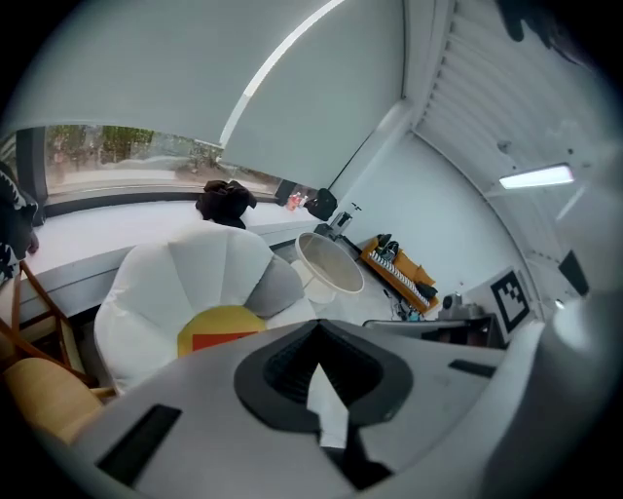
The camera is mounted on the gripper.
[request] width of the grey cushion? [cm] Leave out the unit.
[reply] 20.6
